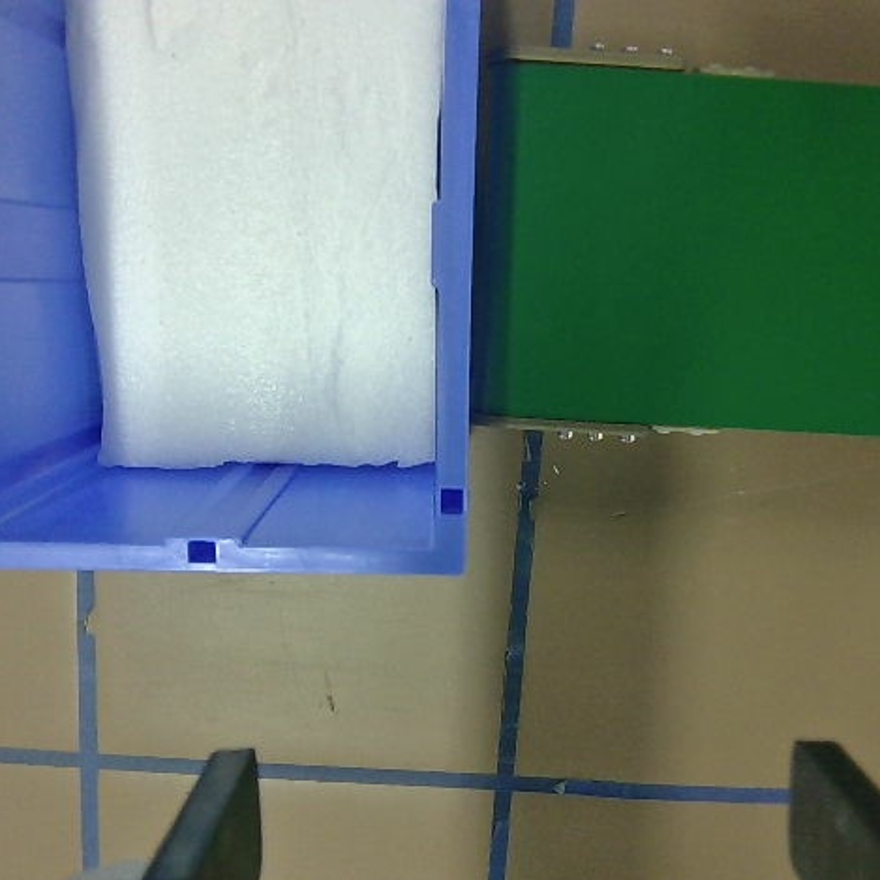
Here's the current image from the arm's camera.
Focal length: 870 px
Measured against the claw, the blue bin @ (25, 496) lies left.
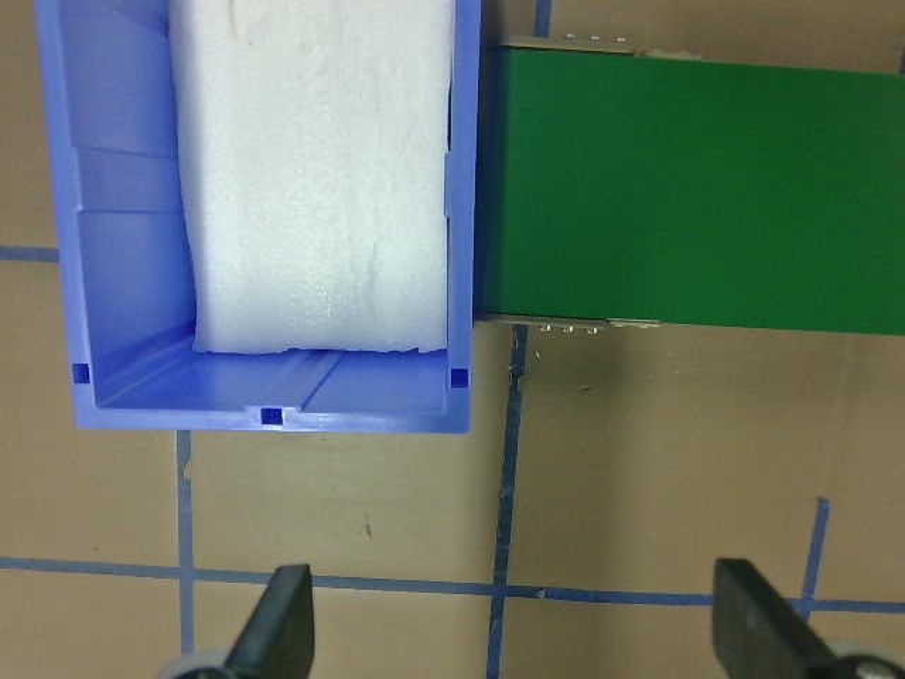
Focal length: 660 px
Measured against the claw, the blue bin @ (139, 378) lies left.
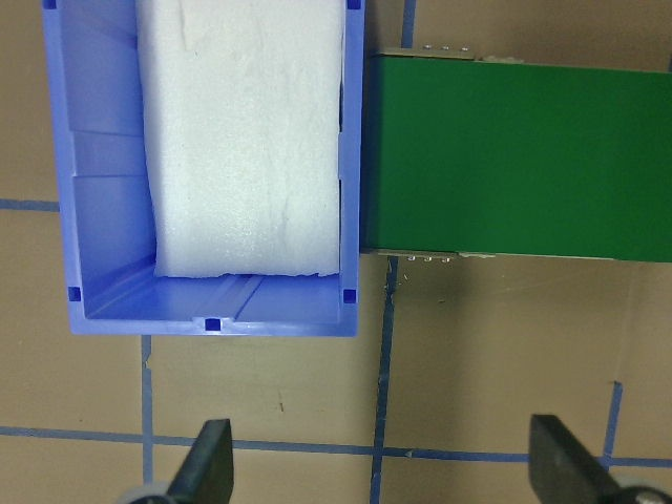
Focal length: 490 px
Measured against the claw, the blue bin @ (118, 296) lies left.
